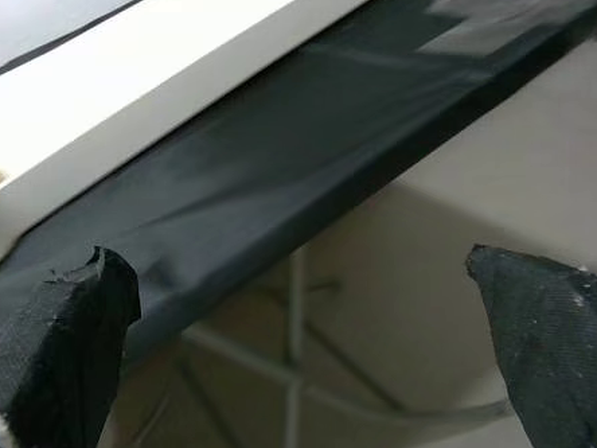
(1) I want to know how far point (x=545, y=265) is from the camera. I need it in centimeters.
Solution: It's roughly 8.8 centimeters from the lens.
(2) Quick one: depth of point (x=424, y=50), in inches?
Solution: It's roughly 15.6 inches from the lens.
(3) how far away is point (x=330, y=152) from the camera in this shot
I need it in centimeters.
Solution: 32.6 centimeters from the camera.
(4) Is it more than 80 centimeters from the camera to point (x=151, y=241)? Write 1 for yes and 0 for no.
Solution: 0
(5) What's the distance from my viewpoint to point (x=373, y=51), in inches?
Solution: 16.9 inches or so.
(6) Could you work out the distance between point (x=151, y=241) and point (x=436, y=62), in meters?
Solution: About 0.222 meters.
